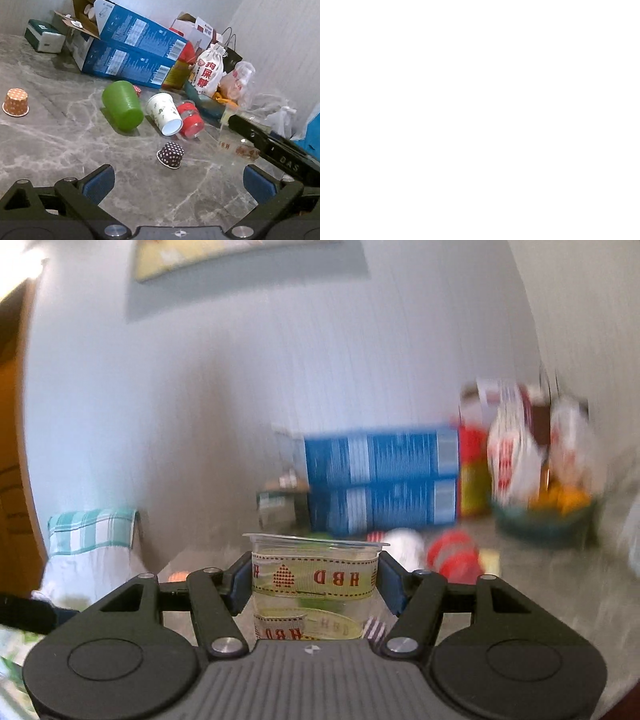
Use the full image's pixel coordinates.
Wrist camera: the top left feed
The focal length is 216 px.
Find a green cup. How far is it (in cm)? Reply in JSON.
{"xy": [122, 105], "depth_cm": 38.8}
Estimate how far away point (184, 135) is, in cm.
53.4
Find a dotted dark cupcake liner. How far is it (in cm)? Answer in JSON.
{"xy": [171, 154], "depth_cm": 37.6}
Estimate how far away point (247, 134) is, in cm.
21.7
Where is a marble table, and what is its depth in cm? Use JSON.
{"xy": [34, 144], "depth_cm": 24.9}
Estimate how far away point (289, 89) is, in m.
0.989
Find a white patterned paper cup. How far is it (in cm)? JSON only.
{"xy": [165, 114], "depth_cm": 46.4}
